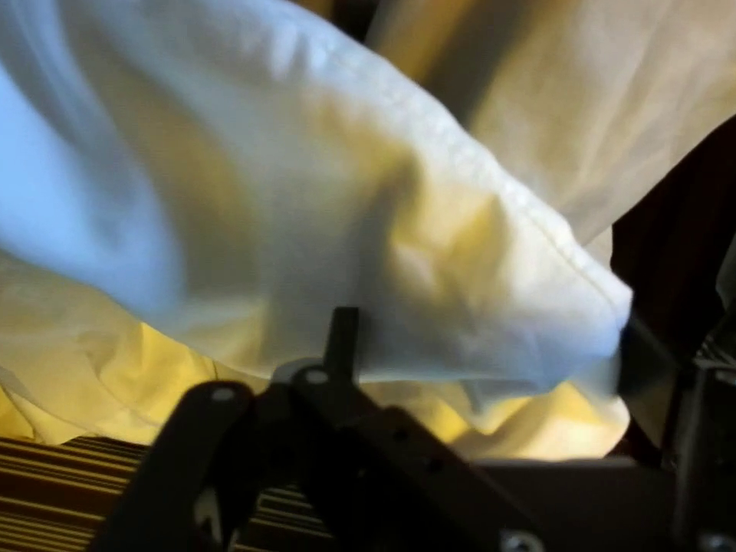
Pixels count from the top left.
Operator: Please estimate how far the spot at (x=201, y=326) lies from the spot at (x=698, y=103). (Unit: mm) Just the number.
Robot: 155
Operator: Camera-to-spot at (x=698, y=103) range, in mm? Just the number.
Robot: 158
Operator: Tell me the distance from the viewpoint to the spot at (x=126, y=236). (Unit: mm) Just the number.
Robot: 147
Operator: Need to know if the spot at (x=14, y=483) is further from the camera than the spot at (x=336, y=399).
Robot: yes
